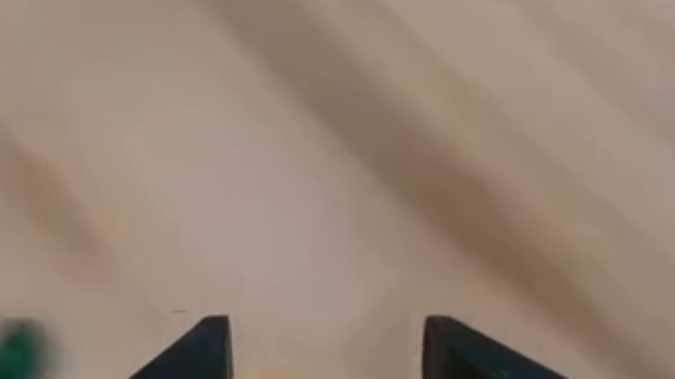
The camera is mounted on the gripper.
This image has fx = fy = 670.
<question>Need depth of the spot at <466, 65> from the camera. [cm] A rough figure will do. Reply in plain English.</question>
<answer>I'd estimate 28 cm.</answer>
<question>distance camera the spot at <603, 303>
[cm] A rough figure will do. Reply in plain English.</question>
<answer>Close to 28 cm.</answer>
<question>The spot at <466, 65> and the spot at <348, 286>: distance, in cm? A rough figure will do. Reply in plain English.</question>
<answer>About 10 cm apart.</answer>
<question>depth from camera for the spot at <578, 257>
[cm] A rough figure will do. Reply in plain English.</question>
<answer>Approximately 28 cm.</answer>
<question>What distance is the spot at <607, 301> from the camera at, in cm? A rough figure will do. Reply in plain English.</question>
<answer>Approximately 28 cm.</answer>
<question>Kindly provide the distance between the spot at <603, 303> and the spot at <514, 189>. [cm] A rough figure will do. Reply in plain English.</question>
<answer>6 cm</answer>
